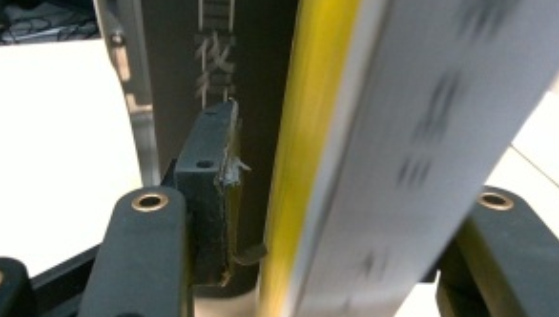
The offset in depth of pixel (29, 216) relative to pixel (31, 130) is -4.7 cm.
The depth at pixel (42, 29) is 156.6 cm.
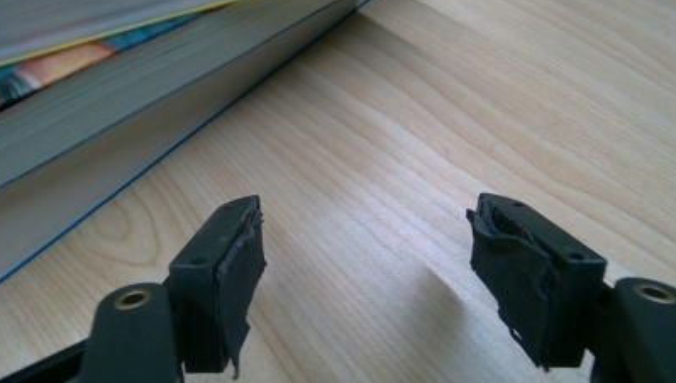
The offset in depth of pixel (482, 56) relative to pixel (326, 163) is 3.9 cm.
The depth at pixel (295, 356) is 10.1 cm.
